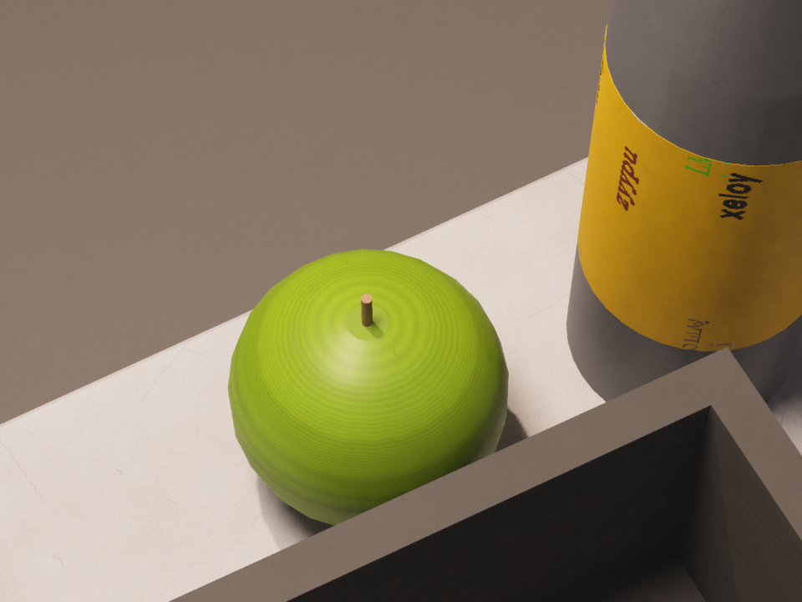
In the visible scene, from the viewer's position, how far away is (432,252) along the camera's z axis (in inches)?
21.16

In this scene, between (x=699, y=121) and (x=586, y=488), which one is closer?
(x=699, y=121)

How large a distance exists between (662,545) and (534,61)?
110.1 centimetres

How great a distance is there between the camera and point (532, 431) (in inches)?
20.04

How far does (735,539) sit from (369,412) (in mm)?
86

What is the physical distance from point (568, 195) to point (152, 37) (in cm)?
106.4

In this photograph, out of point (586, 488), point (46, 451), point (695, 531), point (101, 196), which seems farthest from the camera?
point (101, 196)

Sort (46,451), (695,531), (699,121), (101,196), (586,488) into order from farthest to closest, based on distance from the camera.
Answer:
(101,196) > (46,451) > (695,531) > (586,488) > (699,121)

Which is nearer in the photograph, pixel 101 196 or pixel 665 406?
pixel 665 406

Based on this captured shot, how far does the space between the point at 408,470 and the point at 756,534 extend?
79mm

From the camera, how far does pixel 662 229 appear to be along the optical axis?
1.441ft

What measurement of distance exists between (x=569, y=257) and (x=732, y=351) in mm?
73

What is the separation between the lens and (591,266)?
478 mm

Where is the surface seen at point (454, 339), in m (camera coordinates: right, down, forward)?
(0.012, 0.009, 0.457)

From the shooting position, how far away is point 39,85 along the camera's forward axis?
1544mm

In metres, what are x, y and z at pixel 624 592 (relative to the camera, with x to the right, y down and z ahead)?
(0.054, 0.070, 0.482)

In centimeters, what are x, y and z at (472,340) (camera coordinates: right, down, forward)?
(1.6, 0.9, 46.1)

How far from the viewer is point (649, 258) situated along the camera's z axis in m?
0.451

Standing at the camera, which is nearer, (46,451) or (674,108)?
(674,108)

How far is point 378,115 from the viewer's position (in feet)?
5.016

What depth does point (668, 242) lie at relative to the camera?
17.41 inches

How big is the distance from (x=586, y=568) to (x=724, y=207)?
0.098m

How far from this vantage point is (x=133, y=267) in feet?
4.776
